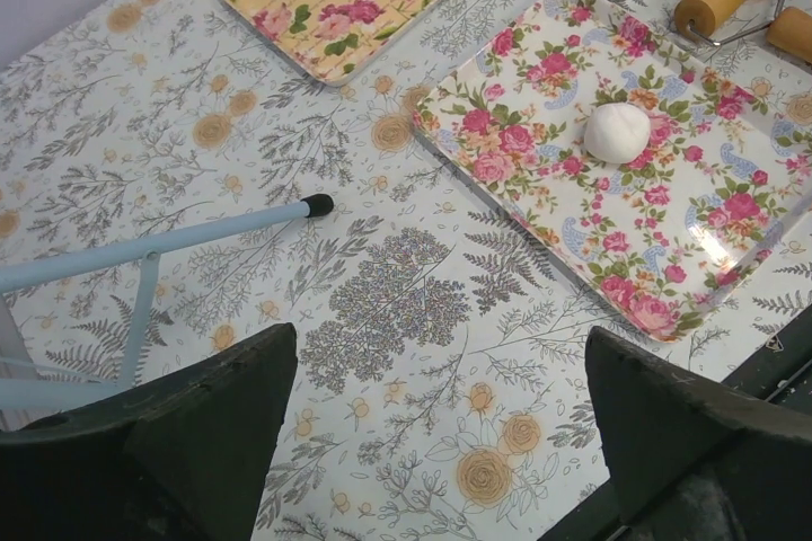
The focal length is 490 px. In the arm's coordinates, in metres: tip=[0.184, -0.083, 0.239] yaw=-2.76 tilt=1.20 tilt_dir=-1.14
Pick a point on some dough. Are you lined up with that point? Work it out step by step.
Dough: pixel (618, 123)
Spot straight below the gripper: (476, 397)
Gap right in the picture ~ 0.115 m
Gap up in the picture ~ 0.204 m
Picture right, in the arm's axes = (cos(yaw), sin(yaw)) = (cos(-2.76), sin(-2.76)) = (-0.928, -0.372)
Picture up, in the arm's axes = (-sin(yaw), cos(yaw)) = (0.372, -0.928)
Move = gap right * picture right + gap up * picture up = 0.115 * (-0.928, -0.372) + 0.204 * (0.372, -0.928) = (-0.031, -0.232) m
Goal = tip + move = (0.184, -0.083) + (-0.031, -0.232) = (0.153, -0.315) m
Length of the move = sqrt((-0.031)**2 + (-0.232)**2) = 0.234 m
Lined up (within 0.02 m)? 0.234 >= 0.02, so no
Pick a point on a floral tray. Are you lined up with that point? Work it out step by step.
Floral tray: pixel (664, 224)
Spot straight below the gripper: (476, 397)
Gap right in the picture ~ 0.153 m
Gap up in the picture ~ 0.134 m
Picture right, in the arm's axes = (cos(yaw), sin(yaw)) = (cos(-2.76), sin(-2.76)) = (-0.928, -0.372)
Picture up, in the arm's axes = (-sin(yaw), cos(yaw)) = (0.372, -0.928)
Move = gap right * picture right + gap up * picture up = 0.153 * (-0.928, -0.372) + 0.134 * (0.372, -0.928) = (-0.092, -0.181) m
Goal = tip + move = (0.184, -0.083) + (-0.092, -0.181) = (0.092, -0.264) m
Length of the move = sqrt((-0.092)**2 + (-0.181)**2) = 0.203 m
Lined up (within 0.02 m)? 0.203 >= 0.02, so no
